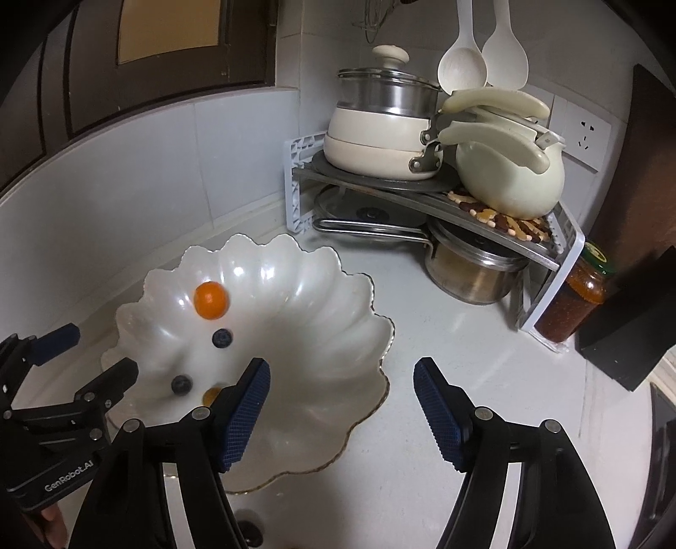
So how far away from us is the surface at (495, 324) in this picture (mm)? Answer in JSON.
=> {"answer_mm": 314}
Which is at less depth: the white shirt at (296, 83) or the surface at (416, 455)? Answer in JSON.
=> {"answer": null}
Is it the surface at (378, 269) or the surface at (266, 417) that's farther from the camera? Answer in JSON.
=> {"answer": "surface at (378, 269)"}
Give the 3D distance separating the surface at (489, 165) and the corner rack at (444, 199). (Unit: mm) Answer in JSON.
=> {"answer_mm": 74}
